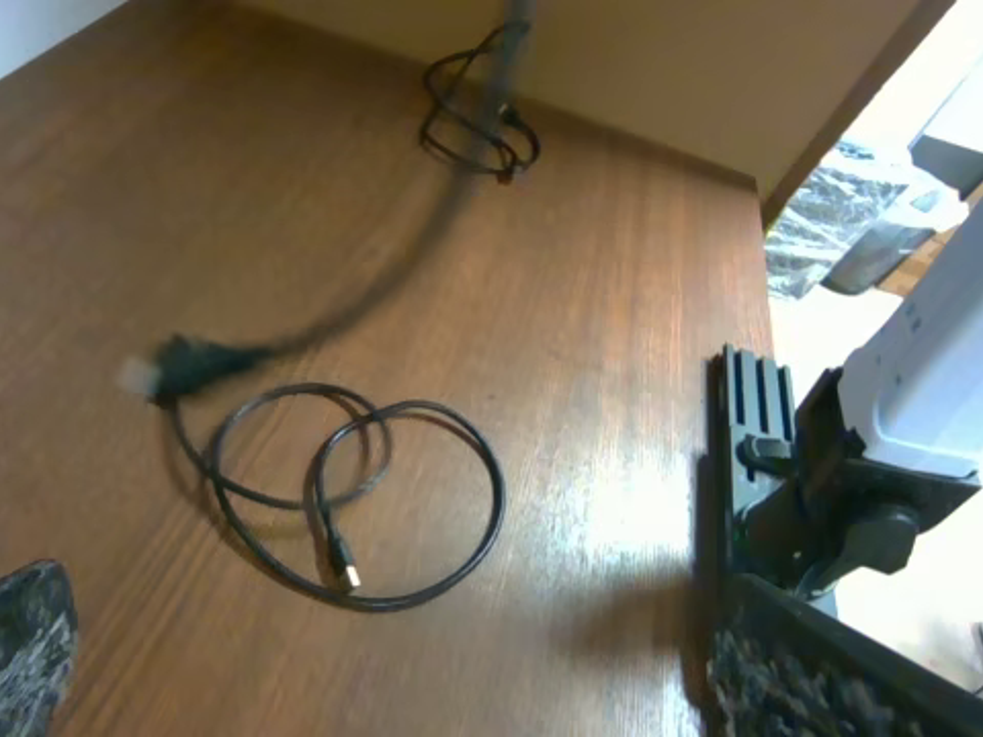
The plug near (189, 365) sits 43 cm from the gripper's fingertips.
